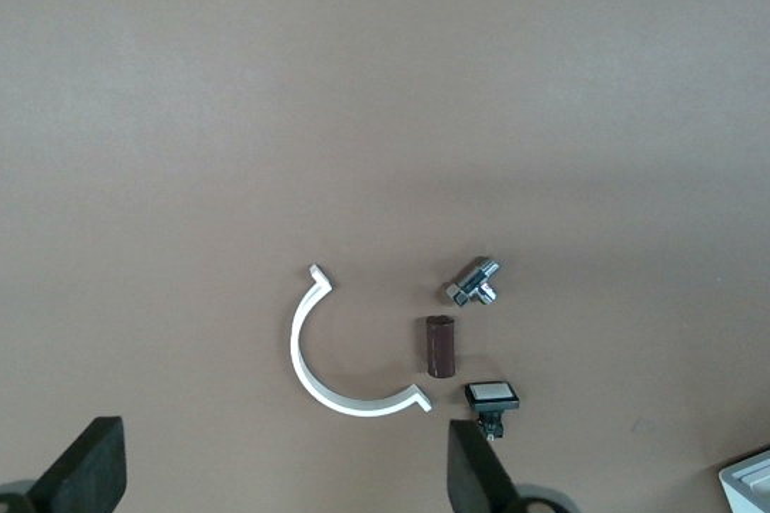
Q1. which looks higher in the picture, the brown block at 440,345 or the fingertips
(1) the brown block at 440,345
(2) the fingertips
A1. (1)

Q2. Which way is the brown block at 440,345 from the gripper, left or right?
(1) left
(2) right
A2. (2)

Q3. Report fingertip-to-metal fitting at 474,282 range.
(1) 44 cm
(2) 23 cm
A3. (1)

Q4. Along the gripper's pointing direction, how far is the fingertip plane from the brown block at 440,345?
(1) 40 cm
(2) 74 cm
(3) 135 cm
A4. (1)

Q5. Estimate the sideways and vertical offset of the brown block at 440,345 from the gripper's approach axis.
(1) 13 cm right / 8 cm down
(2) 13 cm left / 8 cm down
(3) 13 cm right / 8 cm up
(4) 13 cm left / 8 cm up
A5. (1)

